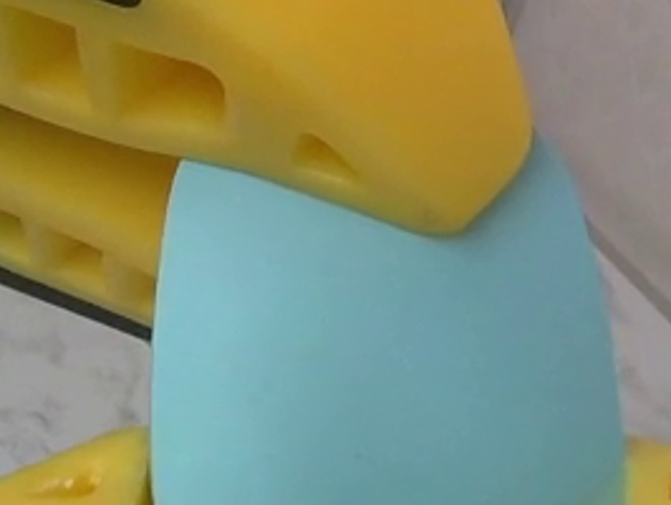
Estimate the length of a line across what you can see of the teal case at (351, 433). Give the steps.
True size ≈ 3.9 cm
Opposite edges: (152, 446), (618, 416)
Size in pixels = √((618 - 152)² + (446 - 416)²) = 467 px
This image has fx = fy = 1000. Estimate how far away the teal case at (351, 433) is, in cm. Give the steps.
Distance = focal length × true size / size in pixels = 1000 × 3.9 / 467 = 8.4 cm
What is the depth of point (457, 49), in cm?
8.6
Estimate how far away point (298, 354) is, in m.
0.08
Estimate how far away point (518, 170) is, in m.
0.09
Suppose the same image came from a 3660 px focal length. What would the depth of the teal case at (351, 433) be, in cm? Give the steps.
Distance = focal length × true size / size in pixels = 3660 × 3.9 / 467 = 30.6 cm
